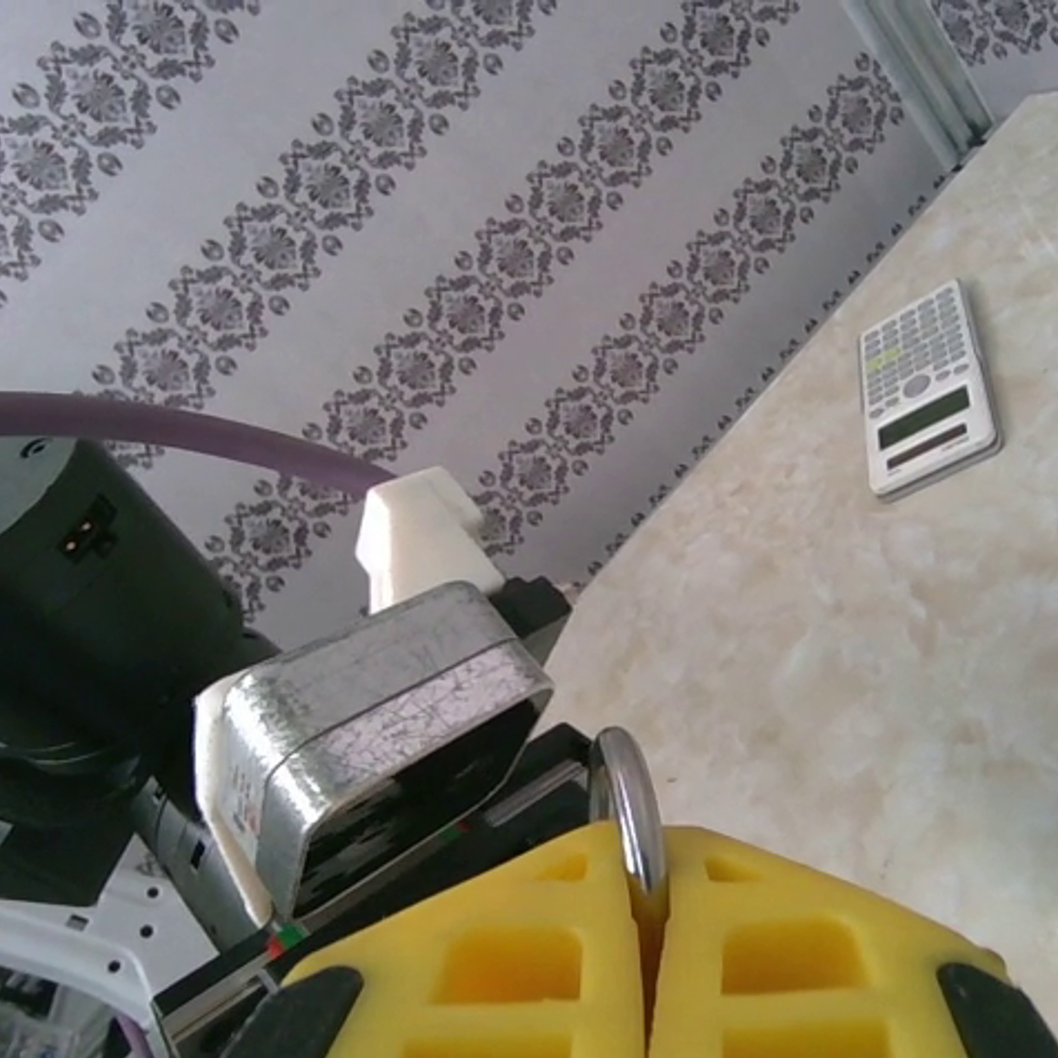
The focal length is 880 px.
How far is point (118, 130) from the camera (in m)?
0.578
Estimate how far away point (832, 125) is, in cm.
75.1
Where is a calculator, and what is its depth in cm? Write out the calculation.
Pixel: (930, 412)
Edges: (863, 405), (986, 374)
Apparent size = sqrt((986 - 863)^2 + (405 - 374)^2) = 127 px
Physical size ≈ 8.2 cm
Depth = focal length * physical size / apparent size = 880 * 8.2 / 127 = 56.8 cm
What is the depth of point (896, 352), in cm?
58.9
